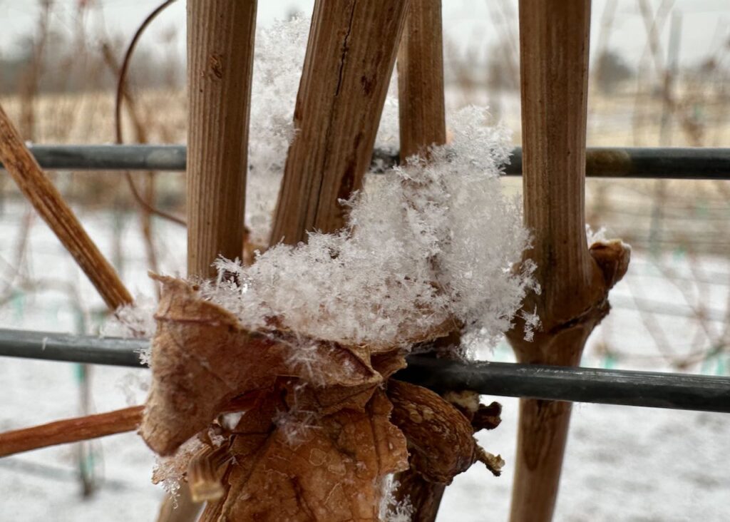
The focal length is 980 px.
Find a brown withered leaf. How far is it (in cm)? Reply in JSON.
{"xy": [238, 368], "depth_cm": 12.6}
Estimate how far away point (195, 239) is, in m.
0.150
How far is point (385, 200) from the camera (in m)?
0.151
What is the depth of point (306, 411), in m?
0.136
